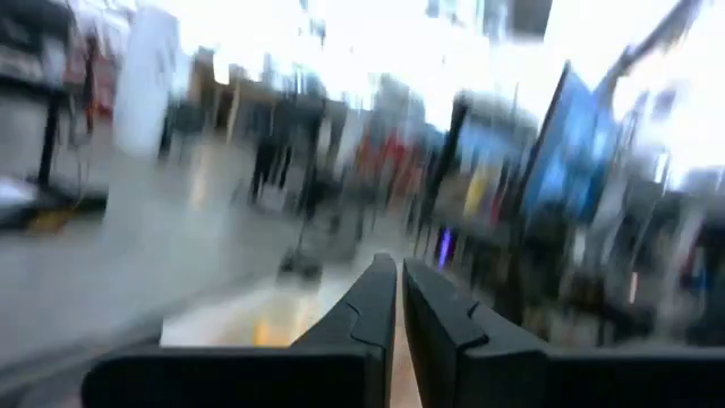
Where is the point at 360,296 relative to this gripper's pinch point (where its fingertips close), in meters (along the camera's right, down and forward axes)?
(-0.011, -0.001, -0.033)

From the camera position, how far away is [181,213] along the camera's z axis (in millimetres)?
2714

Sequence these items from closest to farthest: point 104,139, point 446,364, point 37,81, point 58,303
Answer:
point 446,364, point 58,303, point 37,81, point 104,139

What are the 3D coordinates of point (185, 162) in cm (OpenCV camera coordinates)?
(-182.2, -45.5, 368.2)

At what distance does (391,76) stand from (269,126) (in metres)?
1.25

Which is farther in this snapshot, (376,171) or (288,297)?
(376,171)

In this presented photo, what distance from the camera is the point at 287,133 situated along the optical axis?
3516mm

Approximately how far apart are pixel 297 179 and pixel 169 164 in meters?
1.33

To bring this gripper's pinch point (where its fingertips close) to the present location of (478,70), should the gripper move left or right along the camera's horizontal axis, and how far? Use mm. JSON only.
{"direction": "right", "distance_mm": 972}

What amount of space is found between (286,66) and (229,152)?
1014 mm

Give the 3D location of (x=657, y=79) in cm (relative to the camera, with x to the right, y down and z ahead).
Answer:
(216.7, -94.9, 269.3)

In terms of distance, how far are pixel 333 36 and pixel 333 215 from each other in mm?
1654

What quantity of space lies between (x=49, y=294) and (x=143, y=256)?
1.624 feet

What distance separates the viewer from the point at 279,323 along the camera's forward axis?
438mm

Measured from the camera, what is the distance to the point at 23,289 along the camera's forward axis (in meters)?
1.52

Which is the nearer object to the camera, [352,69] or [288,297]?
[288,297]

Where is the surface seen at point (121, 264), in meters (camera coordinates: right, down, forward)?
(-1.265, 0.295, 1.884)

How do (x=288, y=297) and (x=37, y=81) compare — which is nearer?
(x=288, y=297)

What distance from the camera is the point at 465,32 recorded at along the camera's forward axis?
317.0cm

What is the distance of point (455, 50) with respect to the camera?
10.513 ft

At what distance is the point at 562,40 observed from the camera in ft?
9.66

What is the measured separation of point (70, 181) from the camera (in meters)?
2.54

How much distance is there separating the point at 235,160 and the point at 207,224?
1188 millimetres

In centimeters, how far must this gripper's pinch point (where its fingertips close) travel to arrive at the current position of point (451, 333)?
4.6

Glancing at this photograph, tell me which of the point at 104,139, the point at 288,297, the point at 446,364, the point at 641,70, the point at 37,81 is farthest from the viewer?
the point at 104,139

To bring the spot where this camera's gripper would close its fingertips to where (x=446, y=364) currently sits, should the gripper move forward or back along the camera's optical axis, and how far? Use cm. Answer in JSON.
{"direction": "back", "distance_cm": 4.3}

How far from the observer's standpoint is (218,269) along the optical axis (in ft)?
6.94
